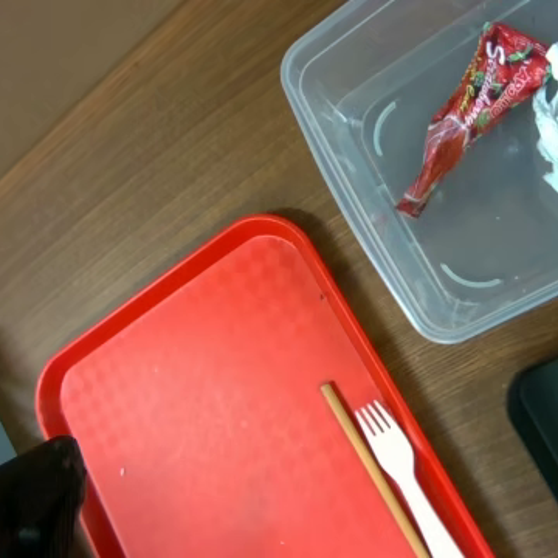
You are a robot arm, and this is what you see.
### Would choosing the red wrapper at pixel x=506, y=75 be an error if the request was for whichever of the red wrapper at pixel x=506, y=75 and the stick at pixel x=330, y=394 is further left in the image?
Yes

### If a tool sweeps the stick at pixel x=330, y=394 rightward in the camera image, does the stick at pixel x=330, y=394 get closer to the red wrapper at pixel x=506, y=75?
Yes

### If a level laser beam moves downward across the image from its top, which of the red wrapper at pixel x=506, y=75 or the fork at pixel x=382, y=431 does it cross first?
The red wrapper

